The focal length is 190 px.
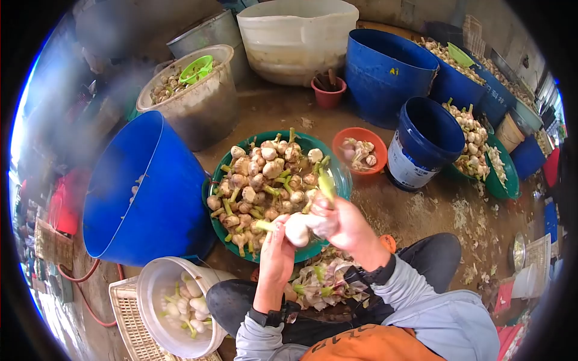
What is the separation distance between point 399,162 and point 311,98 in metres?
0.735

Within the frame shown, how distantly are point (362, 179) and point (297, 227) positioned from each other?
26.52 inches

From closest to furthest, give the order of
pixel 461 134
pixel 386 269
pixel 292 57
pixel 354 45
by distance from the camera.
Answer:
pixel 386 269 < pixel 461 134 < pixel 354 45 < pixel 292 57

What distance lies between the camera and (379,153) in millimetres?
855

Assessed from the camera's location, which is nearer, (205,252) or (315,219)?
(315,219)

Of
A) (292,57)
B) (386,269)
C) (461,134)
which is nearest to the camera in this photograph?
(386,269)

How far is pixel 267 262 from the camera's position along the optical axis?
28.6 cm

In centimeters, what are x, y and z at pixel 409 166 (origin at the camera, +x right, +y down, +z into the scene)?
(49.5, -7.5, 65.6)

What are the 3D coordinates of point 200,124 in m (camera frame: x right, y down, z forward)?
(-0.484, -0.318, 0.876)

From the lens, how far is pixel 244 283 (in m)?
0.377

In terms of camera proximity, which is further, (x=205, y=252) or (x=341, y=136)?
(x=341, y=136)

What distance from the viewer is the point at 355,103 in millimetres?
1017

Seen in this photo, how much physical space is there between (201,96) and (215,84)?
9.7 cm

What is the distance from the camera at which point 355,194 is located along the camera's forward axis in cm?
82.7

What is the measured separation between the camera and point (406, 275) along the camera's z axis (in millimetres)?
245

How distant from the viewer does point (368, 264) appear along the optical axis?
0.272 m

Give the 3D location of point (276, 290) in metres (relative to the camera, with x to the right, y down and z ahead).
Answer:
(-0.024, 0.187, 0.287)

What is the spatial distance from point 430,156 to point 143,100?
1.447m

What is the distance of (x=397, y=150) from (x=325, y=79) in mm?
629

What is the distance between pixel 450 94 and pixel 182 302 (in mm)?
1691

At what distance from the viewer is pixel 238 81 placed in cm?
147.7

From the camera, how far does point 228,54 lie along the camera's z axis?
769mm

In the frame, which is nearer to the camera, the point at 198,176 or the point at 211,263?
the point at 198,176
